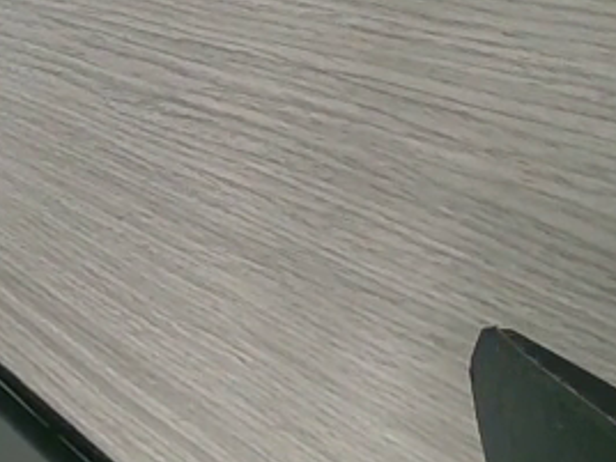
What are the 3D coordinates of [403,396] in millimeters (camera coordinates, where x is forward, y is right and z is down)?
(224, 23, 41)

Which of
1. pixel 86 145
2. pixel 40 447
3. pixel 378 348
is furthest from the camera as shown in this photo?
pixel 40 447

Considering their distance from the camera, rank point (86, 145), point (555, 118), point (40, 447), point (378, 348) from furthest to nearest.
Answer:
point (40, 447)
point (86, 145)
point (378, 348)
point (555, 118)

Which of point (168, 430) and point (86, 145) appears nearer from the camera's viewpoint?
point (168, 430)

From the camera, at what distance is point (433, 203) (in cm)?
21.6

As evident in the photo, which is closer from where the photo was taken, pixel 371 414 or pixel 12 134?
pixel 371 414

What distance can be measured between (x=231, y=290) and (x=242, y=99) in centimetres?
5.5

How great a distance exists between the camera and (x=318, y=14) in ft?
0.78

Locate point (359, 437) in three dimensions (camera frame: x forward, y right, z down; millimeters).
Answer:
(233, 13, 53)

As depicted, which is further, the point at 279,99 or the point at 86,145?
the point at 86,145

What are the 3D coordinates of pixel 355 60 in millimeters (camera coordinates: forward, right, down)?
(229, 11, -43)

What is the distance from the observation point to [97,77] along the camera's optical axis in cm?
30.2

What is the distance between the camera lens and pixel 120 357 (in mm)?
300

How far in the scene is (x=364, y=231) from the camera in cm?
23.0

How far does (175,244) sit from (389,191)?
3.27 inches

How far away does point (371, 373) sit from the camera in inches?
9.06

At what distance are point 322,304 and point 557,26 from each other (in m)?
0.09

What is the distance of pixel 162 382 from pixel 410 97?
12.7cm

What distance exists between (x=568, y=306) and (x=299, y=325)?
7.7 centimetres

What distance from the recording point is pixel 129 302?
0.30m

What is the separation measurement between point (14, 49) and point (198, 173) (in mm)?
116

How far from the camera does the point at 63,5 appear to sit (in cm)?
31.4

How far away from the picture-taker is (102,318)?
1.006 feet
